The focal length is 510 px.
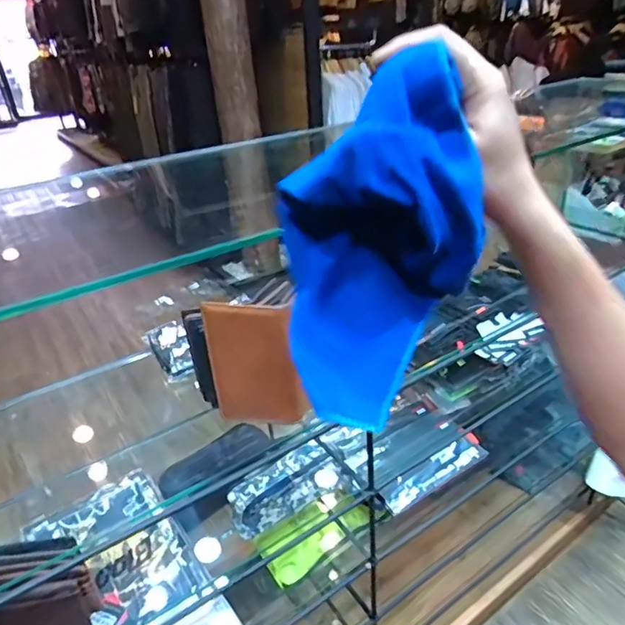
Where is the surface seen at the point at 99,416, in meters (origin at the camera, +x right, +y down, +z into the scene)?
(-0.865, 0.423, 2.049)

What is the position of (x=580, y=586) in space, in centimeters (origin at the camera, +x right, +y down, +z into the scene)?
(69.7, 71.2, 130.9)

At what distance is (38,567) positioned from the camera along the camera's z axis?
2.015ft

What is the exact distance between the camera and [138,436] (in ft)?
6.481

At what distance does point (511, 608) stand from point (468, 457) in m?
0.550

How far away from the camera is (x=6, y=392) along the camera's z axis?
7.547 ft

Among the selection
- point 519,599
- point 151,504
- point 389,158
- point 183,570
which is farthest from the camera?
point 519,599

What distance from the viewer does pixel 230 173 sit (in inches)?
104.03

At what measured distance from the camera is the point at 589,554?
4.579 ft

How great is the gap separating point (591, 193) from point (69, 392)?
6.582ft

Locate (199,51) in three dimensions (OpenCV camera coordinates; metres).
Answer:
(-0.544, -1.261, 2.445)

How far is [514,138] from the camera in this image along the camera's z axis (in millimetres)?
337

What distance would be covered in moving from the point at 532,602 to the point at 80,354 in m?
2.138

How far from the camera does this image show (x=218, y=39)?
7.592 feet

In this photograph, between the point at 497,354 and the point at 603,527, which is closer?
the point at 497,354

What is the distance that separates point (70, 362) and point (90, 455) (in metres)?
0.608

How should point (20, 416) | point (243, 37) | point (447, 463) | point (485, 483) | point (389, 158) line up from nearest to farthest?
point (389, 158)
point (447, 463)
point (485, 483)
point (20, 416)
point (243, 37)

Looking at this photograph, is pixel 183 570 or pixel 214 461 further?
pixel 214 461

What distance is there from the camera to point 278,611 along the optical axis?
1.244 meters

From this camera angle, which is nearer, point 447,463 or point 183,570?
point 183,570

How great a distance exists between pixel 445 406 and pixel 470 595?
0.527 m

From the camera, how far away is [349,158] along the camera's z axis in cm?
32.0

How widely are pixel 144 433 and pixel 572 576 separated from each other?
4.997ft
